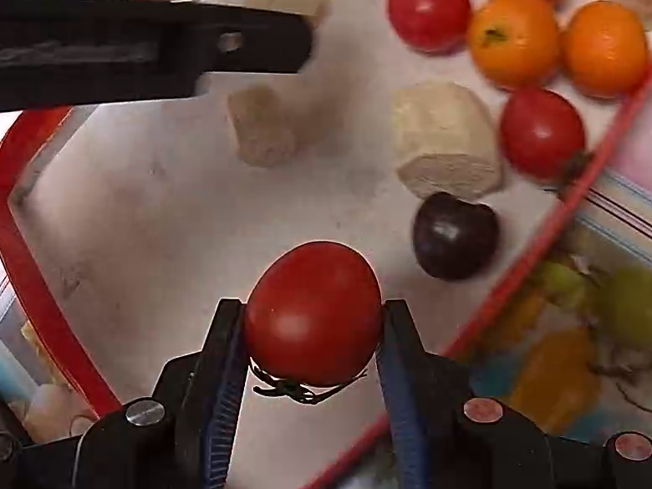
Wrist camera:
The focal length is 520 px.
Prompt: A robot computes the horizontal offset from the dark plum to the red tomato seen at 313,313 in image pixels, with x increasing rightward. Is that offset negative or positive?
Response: negative

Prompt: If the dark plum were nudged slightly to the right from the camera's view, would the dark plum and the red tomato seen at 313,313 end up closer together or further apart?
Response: further apart

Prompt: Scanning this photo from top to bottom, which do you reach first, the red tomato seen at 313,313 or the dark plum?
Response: the dark plum

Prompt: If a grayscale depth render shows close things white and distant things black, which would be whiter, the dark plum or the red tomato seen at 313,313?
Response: the red tomato

